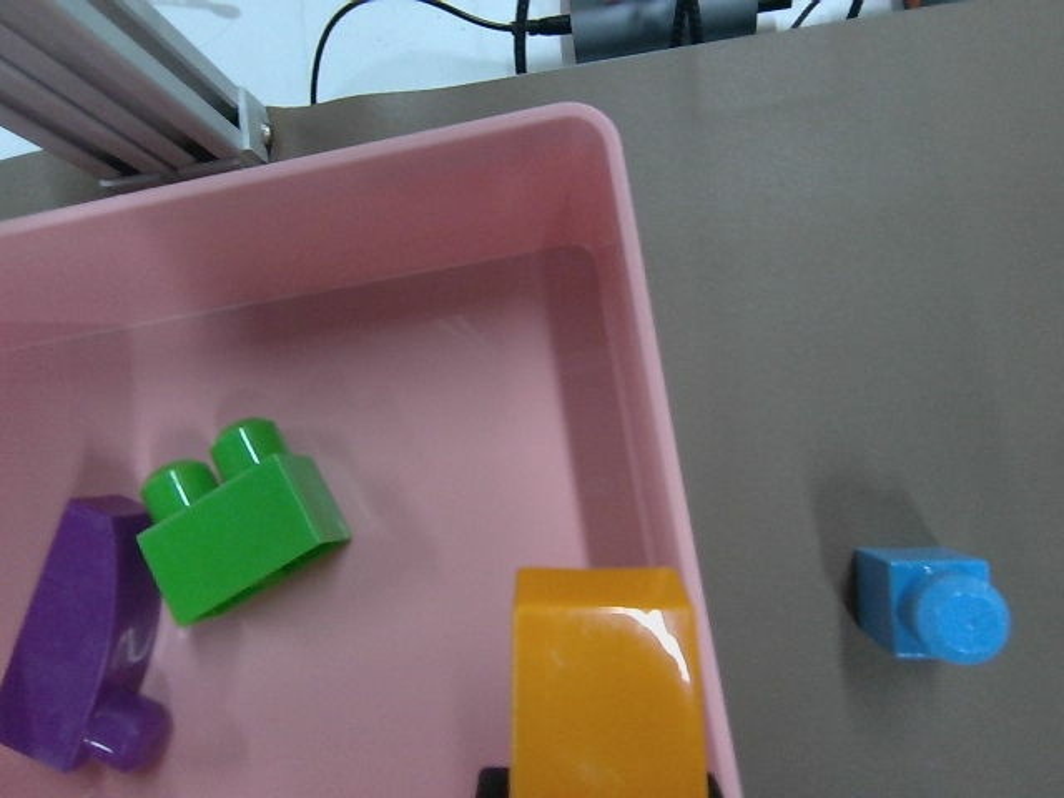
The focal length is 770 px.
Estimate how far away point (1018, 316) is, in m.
0.288
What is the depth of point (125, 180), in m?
0.298
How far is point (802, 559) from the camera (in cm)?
28.9
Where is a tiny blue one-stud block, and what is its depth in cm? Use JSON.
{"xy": [931, 607], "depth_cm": 24.8}
